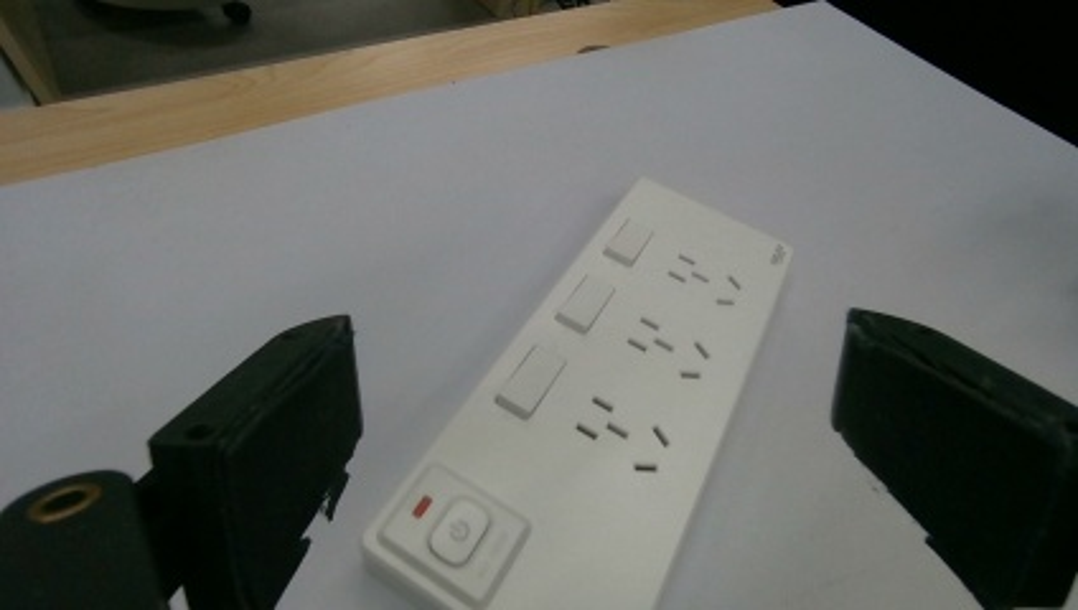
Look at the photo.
What would the round master button seen at column 456, row 532 measure tip to tip?
A. 5 centimetres B. 3 centimetres C. 2 centimetres
C
Pick the farther one: the power strip seen at column 598, row 382 or the pale table mat seen at column 191, row 255.
A. the pale table mat B. the power strip
A
Is the round master button seen at column 456, row 532's width bigger than 2.5 centimetres?
A. No B. Yes
A
